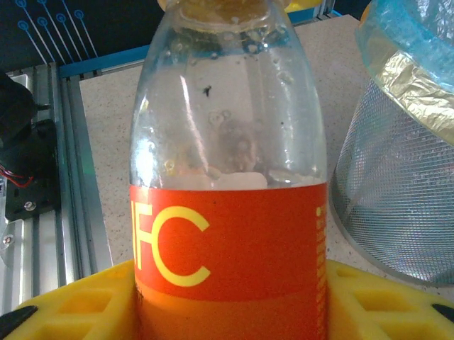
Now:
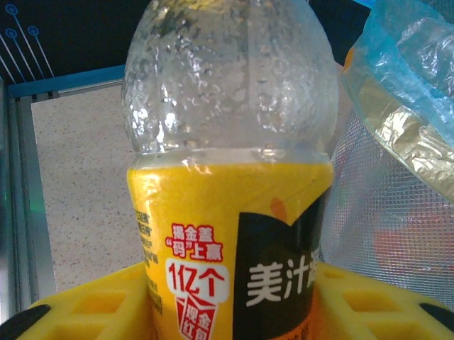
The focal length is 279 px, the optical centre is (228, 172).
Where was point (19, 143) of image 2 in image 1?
[71, 116]
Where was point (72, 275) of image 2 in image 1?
[119, 225]
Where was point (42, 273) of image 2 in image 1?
[95, 223]
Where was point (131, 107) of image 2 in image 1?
moved
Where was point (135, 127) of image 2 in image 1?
moved
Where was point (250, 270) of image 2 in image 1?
moved
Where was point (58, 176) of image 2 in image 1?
[104, 144]
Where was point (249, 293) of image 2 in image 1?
moved
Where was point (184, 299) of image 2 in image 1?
moved
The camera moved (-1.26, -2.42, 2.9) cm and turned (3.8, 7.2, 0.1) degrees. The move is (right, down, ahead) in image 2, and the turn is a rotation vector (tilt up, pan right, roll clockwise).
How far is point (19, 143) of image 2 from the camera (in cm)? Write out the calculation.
In image 1: (71, 116)
Lens distortion: small
With the camera's turn undone = (71, 116) rotated by (-3.8, -7.2, -0.1) degrees = (23, 131)
Shift in y = 131 - 143 = -12 px
Pixels from centre = 131 - 172 = -41 px
Depth = (focal length * move down - pixels from centre * move ahead) / shift = (279 * (-2.42) - (-41) * 2.9) / (-12) = (-675.18 - (-118.9)) / (-12) = -556.28 / (-12) = 46.4 cm
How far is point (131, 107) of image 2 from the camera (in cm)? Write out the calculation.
In image 1: it moved, so can't triangulate
Depth ≈ 6.9 cm
